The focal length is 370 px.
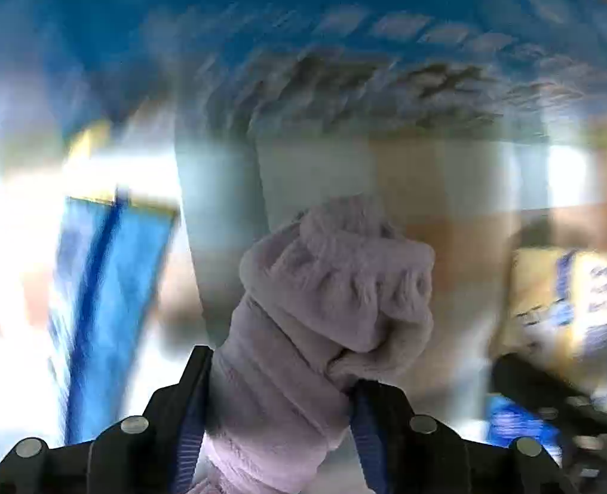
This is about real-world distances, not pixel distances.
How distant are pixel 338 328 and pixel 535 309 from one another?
0.12m

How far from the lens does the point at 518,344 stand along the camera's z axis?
0.513 ft

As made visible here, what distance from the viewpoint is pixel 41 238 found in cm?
11.7

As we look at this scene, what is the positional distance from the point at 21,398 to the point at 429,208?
0.20 meters

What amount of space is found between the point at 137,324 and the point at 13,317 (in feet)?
0.19

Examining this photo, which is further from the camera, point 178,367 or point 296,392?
point 178,367

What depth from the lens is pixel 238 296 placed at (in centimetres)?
13.6

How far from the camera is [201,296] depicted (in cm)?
13.3

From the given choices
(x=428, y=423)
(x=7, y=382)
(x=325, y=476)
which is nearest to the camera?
(x=428, y=423)

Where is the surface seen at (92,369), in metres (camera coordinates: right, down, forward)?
(-0.083, 0.049, 0.122)

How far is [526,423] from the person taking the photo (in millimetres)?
131

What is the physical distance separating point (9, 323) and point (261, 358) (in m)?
0.11

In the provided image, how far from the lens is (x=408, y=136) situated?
0.15m

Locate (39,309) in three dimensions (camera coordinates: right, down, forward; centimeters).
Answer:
(-10.5, 2.5, 11.7)

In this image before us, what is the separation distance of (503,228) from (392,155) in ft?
0.24

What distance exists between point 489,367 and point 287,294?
5.75 inches

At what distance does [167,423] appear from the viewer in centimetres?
7.3

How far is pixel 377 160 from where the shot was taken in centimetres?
14.7

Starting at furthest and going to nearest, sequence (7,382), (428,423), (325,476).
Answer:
(325,476) → (7,382) → (428,423)

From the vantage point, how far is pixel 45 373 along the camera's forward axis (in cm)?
11.8

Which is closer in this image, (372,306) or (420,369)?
(372,306)

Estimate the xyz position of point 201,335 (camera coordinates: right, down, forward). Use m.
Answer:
(-0.039, 0.034, 0.133)
